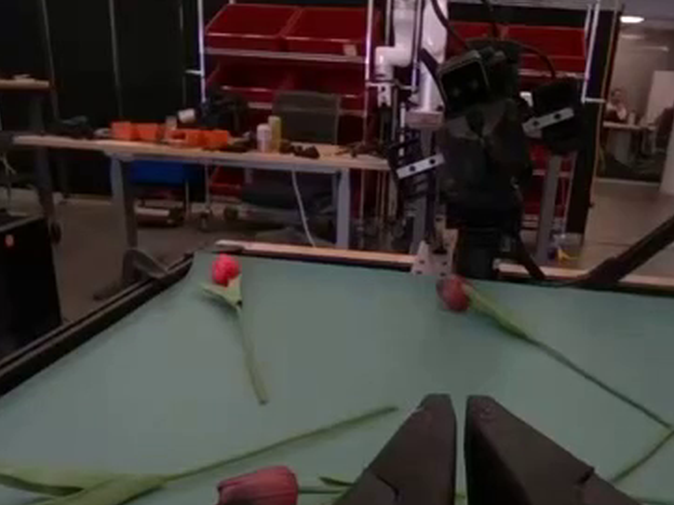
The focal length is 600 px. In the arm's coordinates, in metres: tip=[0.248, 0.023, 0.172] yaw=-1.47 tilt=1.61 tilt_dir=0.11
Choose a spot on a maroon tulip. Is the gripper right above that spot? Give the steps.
Maroon tulip: at (259, 498)
Spot straight below the gripper: below the image
Error right in the image ≈ -0.084 m
Error up in the image ≈ 0.185 m
Image right, in the arm's axes = (cos(yaw), sin(yaw)) = (cos(-1.47), sin(-1.47)) = (0.101, -0.995)
Image up, in the arm's axes = (-sin(yaw), cos(yaw)) = (0.995, 0.101)
Move = error right · image right + error up · image up = -0.084 · (0.101, -0.995) + 0.185 · (0.995, 0.101) = (0.176, 0.102) m
New position = tip + move = (0.248, 0.023) + (0.176, 0.102) = (0.424, 0.125) m
Distance to move = √(0.176² + 0.102²) = 0.203 m
Lined up (within 0.02 m)? 0.203 ≥ 0.02, so no
